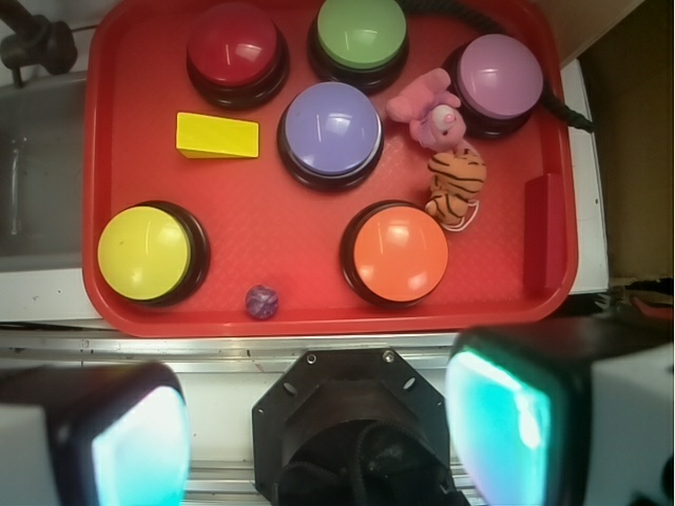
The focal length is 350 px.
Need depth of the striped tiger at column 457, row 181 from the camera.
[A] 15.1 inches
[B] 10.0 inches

[B] 10.0 inches

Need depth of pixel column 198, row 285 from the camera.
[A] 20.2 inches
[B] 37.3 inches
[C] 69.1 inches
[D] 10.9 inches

[D] 10.9 inches

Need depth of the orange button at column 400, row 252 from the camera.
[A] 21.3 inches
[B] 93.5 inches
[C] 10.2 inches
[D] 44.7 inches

[C] 10.2 inches

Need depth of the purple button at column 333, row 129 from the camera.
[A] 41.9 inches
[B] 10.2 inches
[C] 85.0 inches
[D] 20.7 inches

[B] 10.2 inches

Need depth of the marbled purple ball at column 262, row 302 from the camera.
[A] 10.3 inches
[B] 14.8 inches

[A] 10.3 inches

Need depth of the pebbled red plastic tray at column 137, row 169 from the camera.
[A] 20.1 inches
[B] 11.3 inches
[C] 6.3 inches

[B] 11.3 inches

